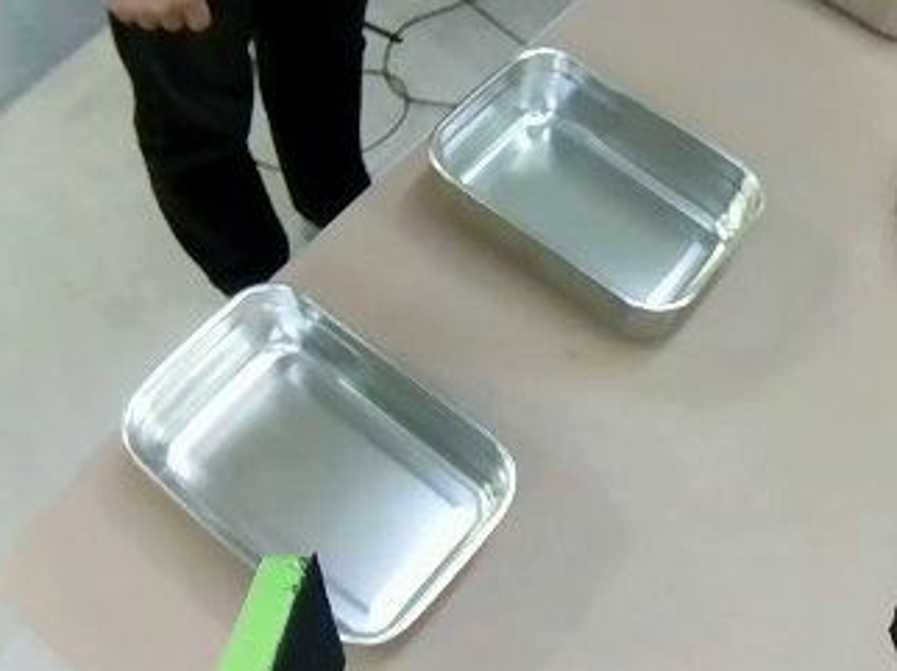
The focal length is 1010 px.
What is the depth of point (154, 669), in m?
0.475
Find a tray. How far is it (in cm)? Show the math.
Position in the image: (279, 427)
Endpoints: (241, 554), (390, 363)
Apparent size = sqrt((390 - 241)^2 + (554 - 363)^2) = 242 px
Real size ≈ 12.8 cm
Distance from the camera = focal length * real size / apparent size = 1010 * 12.8 / 242 = 53.4 cm
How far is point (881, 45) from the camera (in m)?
0.756
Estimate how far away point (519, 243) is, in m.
0.584
